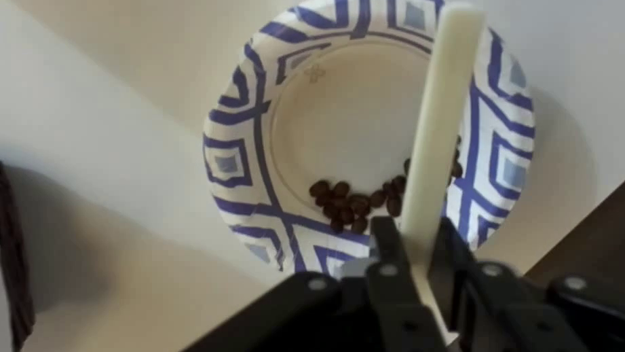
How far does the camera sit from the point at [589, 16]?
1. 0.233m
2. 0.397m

1

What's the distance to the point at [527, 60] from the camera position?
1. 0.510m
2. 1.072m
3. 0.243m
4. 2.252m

3

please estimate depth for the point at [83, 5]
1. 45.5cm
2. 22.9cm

2

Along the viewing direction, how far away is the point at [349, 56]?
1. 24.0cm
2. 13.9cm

1

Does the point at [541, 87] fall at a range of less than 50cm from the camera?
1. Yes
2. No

1

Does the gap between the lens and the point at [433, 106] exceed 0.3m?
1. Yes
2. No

2

